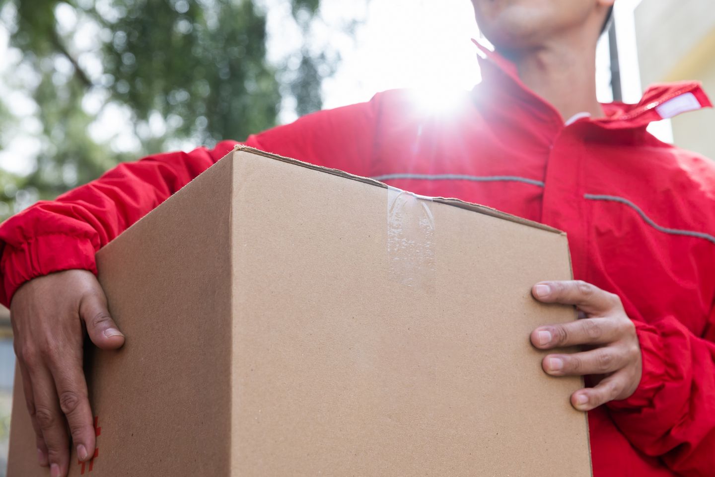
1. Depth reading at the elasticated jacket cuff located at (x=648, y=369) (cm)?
84.1
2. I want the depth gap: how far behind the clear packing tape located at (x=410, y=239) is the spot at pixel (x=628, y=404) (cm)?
11.5
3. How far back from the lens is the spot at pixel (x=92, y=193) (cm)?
85.4
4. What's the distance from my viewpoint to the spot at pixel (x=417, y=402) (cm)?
69.9
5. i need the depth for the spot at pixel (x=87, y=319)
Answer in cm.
76.3
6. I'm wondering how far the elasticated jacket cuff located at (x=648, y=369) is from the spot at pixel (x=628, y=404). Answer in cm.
3.6
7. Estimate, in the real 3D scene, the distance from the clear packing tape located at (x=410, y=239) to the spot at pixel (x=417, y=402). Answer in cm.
12.3
